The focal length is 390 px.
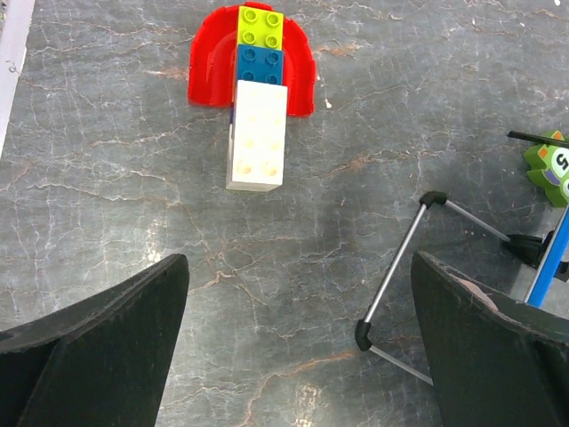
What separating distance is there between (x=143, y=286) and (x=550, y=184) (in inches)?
15.73

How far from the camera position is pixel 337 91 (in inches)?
13.19

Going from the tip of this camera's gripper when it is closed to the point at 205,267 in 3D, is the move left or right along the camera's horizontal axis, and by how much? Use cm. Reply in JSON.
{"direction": "left", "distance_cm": 6.7}

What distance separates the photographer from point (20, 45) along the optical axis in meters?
0.28

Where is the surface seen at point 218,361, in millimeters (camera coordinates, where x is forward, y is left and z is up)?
(308, 52, -118)

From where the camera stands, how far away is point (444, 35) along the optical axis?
36.0cm

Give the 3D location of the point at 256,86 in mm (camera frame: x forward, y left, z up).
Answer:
(242, 17, 79)

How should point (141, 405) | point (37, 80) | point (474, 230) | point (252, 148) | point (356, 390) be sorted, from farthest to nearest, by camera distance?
point (474, 230), point (356, 390), point (37, 80), point (252, 148), point (141, 405)

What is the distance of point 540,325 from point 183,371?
0.916 feet

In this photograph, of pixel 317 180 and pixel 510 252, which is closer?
pixel 317 180

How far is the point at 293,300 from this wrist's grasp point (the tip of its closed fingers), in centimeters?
18.1

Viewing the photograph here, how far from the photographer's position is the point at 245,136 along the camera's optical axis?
9.40 inches

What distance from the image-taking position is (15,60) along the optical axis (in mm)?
283

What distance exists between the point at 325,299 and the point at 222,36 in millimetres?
225

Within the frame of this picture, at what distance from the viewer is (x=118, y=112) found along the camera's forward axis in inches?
11.68

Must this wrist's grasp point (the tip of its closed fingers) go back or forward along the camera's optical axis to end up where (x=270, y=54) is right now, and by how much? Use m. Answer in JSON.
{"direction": "forward", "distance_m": 0.115}

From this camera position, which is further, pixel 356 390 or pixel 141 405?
pixel 356 390

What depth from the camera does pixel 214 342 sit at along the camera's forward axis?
1.010ft

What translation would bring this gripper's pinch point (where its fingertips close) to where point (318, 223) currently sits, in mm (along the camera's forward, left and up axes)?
(180, -24, 10)

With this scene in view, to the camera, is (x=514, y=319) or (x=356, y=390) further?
(x=356, y=390)

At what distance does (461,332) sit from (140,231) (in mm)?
254

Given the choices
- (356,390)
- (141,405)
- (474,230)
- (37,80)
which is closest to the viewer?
(141,405)

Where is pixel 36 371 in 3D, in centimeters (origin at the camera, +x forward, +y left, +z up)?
(6.7, 4.2, -2.7)

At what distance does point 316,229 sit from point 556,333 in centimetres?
25.8

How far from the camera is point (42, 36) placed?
287 millimetres

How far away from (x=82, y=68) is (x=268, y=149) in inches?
6.45

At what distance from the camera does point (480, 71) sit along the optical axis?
368mm
